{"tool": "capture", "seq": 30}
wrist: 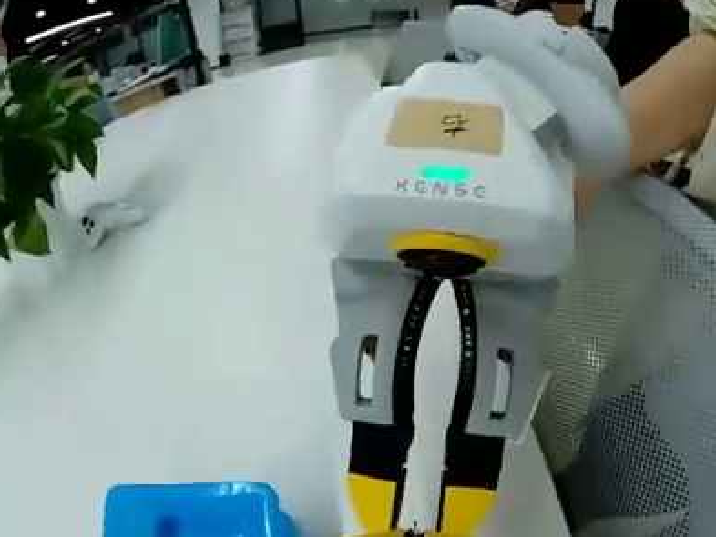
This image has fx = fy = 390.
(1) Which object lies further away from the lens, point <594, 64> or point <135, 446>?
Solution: Point <135, 446>.
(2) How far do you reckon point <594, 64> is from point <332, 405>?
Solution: 10.1 in.
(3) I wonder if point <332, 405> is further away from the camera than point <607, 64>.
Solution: Yes.
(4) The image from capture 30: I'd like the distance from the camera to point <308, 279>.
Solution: 14.5 in.
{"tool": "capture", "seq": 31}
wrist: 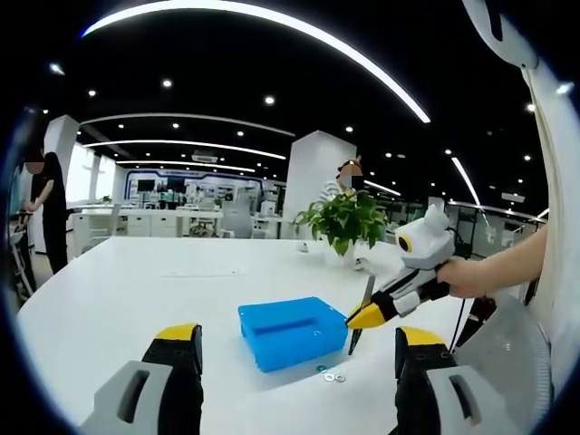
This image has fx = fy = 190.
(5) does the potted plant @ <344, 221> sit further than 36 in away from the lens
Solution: No.
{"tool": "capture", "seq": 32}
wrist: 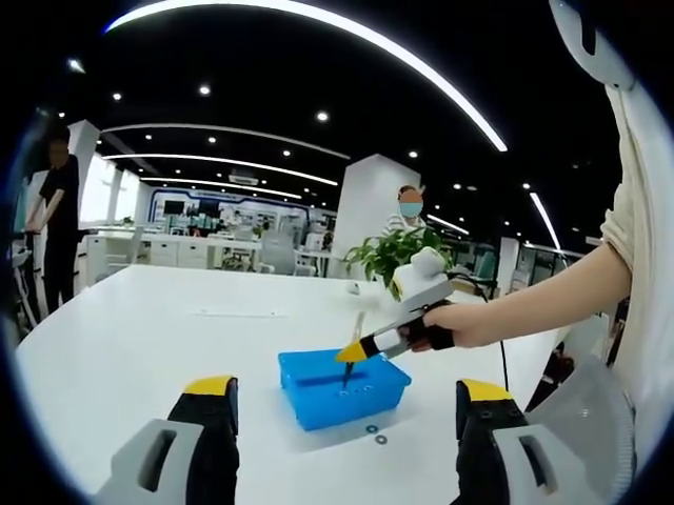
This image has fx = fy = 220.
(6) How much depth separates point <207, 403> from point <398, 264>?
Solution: 26.9 in.
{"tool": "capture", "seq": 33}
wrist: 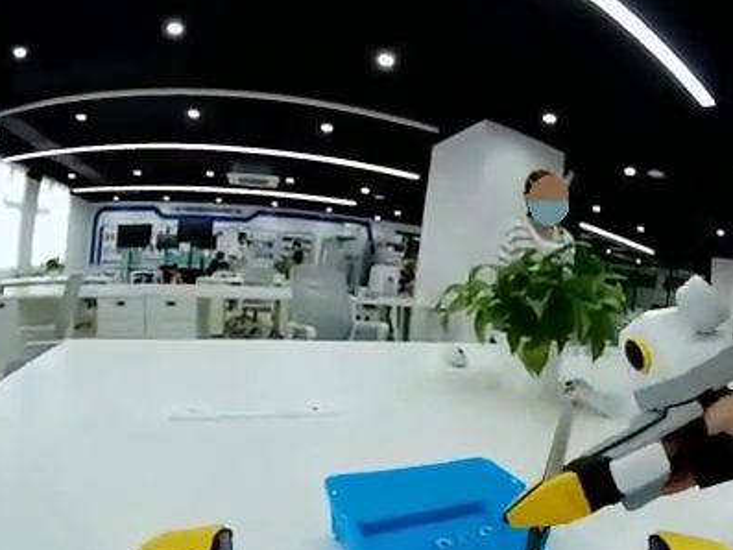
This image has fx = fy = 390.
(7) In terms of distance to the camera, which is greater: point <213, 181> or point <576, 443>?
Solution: Point <213, 181>.
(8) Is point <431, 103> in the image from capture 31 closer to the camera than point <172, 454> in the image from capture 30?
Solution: No.
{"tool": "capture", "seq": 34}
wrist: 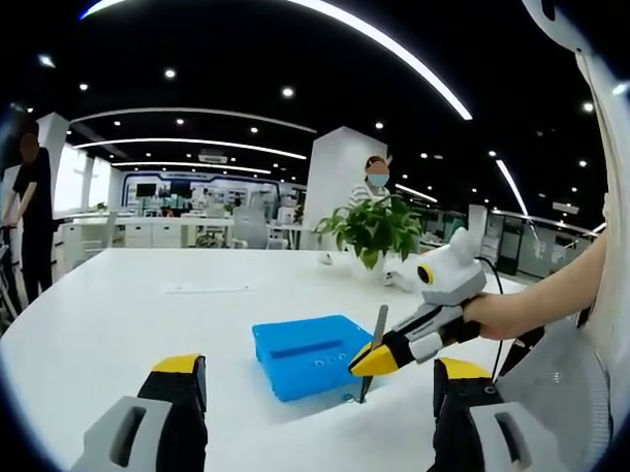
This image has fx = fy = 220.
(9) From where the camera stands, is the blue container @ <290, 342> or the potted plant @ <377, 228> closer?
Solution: The blue container.
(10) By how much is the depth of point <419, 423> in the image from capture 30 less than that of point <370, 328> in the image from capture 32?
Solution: 14.8 in.
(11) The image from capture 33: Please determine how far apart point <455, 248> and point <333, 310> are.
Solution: 55.6 in.
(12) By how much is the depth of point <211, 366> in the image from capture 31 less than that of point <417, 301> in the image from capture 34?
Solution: 16.5 in.
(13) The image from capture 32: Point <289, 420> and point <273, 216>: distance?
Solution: 199.2 in.
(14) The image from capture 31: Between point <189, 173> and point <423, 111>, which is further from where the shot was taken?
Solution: Point <189, 173>.
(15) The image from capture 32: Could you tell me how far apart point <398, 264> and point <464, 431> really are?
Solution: 27.7 in.
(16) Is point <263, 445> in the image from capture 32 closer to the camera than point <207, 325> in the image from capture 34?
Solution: Yes.
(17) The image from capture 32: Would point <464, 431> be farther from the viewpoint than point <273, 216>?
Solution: No.
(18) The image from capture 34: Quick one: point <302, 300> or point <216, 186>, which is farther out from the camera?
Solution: Point <216, 186>.
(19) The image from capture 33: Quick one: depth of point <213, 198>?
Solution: 203.8 in.
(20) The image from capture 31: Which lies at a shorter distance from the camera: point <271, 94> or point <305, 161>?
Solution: Point <271, 94>.
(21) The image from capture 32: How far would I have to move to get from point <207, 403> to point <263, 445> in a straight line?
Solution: 7.2 in.
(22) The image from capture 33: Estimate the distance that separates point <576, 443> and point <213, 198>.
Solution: 216.3 in.
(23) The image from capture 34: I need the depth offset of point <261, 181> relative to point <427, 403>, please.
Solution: 191.8 in.
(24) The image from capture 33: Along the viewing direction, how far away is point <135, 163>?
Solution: 197.4 in.
